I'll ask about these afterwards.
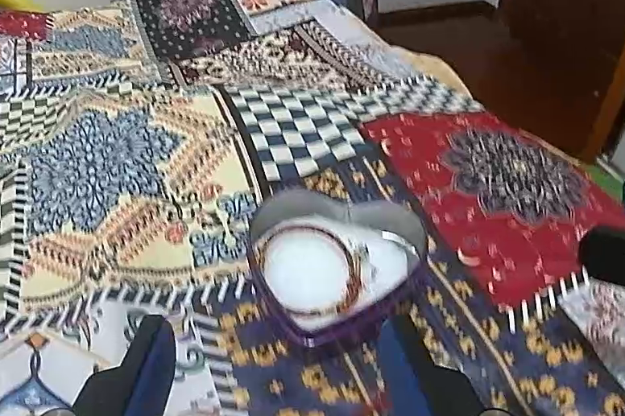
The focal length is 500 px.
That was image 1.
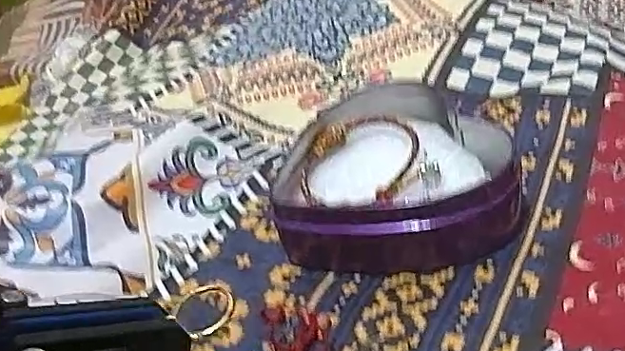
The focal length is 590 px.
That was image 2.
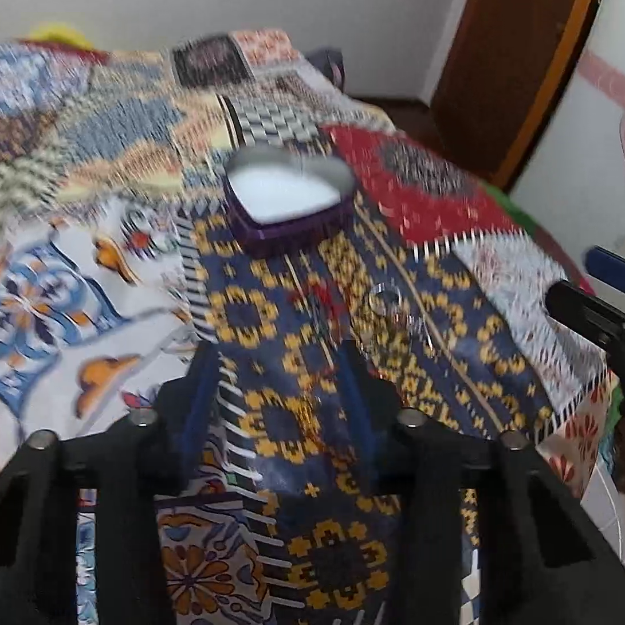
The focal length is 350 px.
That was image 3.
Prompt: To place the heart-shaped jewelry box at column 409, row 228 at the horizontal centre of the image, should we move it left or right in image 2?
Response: left

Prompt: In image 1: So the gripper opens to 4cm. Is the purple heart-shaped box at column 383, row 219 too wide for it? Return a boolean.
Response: true

